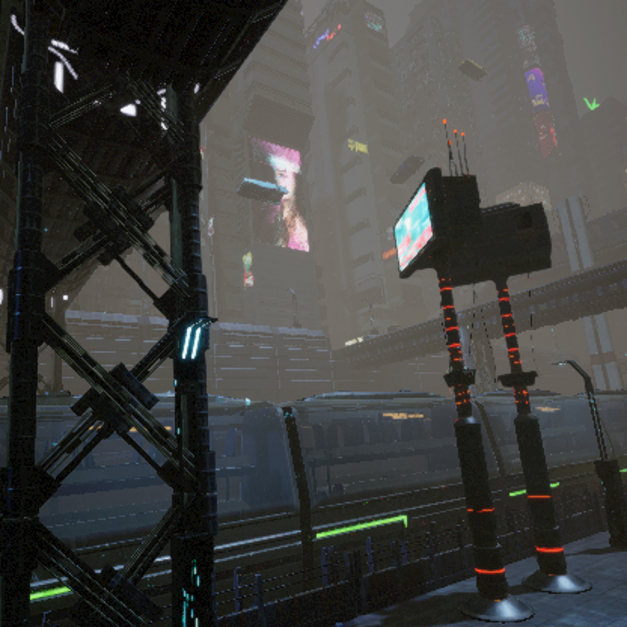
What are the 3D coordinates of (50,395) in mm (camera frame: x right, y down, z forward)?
(-5648, 1771, 9863)

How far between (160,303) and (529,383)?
931 centimetres

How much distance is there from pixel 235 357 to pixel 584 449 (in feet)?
83.8

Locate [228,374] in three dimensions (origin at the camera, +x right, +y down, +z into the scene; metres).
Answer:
(-6.95, 4.99, 38.26)

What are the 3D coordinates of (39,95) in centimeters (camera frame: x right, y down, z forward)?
(-425, -336, 735)

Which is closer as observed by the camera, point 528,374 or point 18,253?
point 18,253

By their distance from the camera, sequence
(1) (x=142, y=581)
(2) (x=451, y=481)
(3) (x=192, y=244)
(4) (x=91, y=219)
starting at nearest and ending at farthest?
(4) (x=91, y=219) → (3) (x=192, y=244) → (1) (x=142, y=581) → (2) (x=451, y=481)

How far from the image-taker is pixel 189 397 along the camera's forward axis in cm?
782

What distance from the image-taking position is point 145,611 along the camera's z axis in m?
6.41

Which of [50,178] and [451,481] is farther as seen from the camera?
[451,481]

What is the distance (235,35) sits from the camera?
814 centimetres

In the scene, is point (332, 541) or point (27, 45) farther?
point (332, 541)

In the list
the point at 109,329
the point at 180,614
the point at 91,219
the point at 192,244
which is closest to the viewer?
the point at 180,614

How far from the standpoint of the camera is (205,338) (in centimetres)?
799

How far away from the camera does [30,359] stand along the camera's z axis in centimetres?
638

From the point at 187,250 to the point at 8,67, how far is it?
18.2 feet

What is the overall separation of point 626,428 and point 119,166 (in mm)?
26259

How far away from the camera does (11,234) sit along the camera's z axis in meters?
13.8

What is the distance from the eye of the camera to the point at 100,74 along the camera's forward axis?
9.08 metres

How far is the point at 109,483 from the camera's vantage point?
9.64 m

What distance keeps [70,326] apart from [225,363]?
11.9m

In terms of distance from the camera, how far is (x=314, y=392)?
142ft

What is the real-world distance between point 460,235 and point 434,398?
24.8 ft
